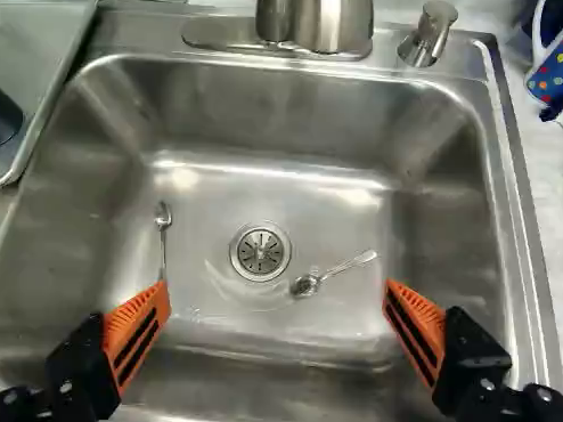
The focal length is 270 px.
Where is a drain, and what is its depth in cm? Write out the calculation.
Location: (259, 246)
Opposite edges: (229, 252), (290, 252)
Span in the image = 290 - 229 = 61 px
Real span ≈ 11.0 cm
Depth = focal length * real span / span in the image = 270 * 11.0 / 61 = 48.7 cm
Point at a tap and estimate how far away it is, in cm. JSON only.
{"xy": [421, 48], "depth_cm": 34.6}
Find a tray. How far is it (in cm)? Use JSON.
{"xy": [21, 30], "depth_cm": 38.3}
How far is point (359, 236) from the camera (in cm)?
50.1
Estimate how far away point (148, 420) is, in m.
0.236
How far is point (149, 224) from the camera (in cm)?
49.6
